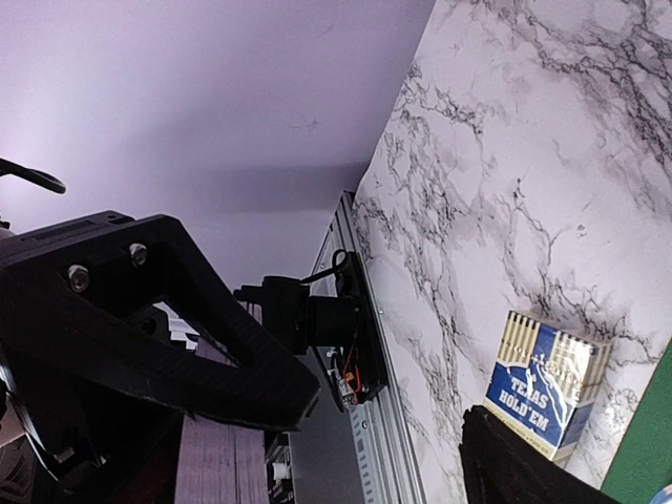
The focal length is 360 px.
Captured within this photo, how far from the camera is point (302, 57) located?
0.42 meters

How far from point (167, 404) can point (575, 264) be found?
0.663 ft

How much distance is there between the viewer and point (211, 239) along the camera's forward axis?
622 millimetres

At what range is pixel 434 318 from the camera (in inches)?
11.83

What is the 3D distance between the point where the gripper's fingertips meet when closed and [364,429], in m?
0.34

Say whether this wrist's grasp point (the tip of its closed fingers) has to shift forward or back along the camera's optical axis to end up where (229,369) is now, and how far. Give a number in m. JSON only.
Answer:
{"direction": "back", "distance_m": 0.021}

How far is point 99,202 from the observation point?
523mm

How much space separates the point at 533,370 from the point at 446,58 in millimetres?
296

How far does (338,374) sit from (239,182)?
0.32 meters

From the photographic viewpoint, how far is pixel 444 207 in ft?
1.00

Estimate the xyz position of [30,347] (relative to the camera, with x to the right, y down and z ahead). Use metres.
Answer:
(-0.069, 0.023, 0.063)

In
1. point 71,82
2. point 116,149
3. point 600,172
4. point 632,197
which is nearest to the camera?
point 632,197

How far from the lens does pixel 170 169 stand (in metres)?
0.50

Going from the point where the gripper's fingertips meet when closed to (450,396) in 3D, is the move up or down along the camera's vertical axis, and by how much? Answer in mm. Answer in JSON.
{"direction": "down", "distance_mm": 64}

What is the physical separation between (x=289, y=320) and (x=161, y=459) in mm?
311

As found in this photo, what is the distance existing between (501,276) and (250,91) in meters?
0.38

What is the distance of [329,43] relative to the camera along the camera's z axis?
40.7 centimetres

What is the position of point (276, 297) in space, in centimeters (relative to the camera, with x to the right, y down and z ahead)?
(-5.4, 5.1, 37.9)

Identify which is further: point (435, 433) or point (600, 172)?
point (435, 433)

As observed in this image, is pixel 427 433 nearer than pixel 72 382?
No

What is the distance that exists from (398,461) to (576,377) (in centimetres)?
23.1

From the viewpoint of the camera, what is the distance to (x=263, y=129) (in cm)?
48.5

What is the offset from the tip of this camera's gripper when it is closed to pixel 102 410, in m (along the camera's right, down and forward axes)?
(-0.082, 0.006, 0.011)

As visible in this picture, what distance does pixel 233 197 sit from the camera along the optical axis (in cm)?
56.3

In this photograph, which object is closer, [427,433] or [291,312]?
[427,433]

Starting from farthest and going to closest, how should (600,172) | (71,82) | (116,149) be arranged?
(116,149)
(71,82)
(600,172)

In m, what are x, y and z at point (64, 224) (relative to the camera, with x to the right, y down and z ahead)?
(-0.090, -0.009, 0.101)
